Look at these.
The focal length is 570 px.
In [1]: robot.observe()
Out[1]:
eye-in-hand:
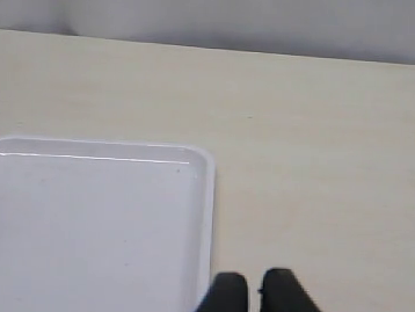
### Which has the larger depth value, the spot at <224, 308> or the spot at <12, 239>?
the spot at <12, 239>

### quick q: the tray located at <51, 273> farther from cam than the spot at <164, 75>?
No.

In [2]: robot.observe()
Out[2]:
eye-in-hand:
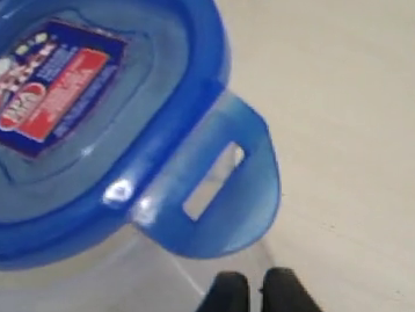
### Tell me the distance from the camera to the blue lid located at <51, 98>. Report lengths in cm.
Roughly 12.7 cm from the viewpoint.

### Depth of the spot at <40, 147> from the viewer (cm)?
Somewhere near 12.0 cm.

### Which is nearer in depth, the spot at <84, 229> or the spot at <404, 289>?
The spot at <84, 229> is closest.

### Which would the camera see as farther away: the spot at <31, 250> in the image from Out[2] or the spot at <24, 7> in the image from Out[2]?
the spot at <24, 7> in the image from Out[2]

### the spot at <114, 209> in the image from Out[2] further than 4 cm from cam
Yes.

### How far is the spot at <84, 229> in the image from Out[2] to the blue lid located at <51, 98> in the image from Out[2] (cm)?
That's roughly 3.5 cm.

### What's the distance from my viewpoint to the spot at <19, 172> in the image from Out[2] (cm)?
Looks like 11.8 cm.

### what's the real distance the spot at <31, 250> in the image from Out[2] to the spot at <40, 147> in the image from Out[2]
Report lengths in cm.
Straight line: 2.3 cm.

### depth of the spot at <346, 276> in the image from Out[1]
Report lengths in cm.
That's 39.6 cm.

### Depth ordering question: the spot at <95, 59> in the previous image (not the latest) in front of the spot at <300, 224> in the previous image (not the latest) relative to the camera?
No.

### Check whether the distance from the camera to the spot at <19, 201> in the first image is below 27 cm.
No.

